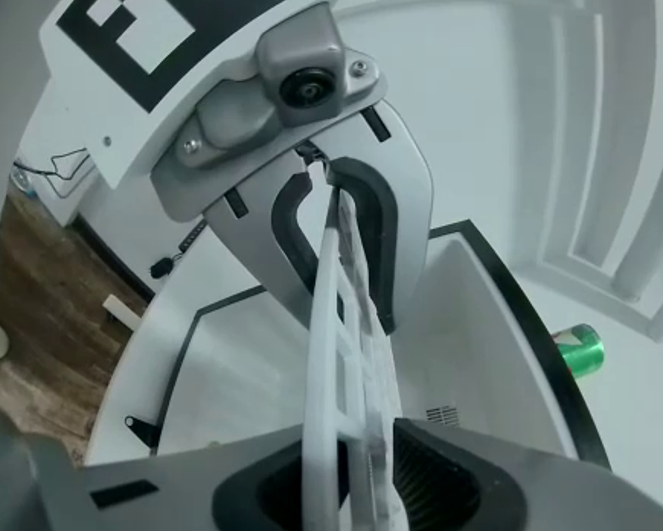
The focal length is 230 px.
> Of the two, point [270, 232] and point [439, 305], which is closest to the camera?
point [270, 232]
> Of the two, point [581, 293] and point [398, 308], which is closest to the camera?
point [398, 308]
> Of the two, point [459, 234] and point [272, 160], which is closest to the camera?
point [272, 160]
> How far is point [581, 293] from point [439, 305]?
89 centimetres
> Where along the depth axis is point [518, 142], counting from the camera?
59 centimetres
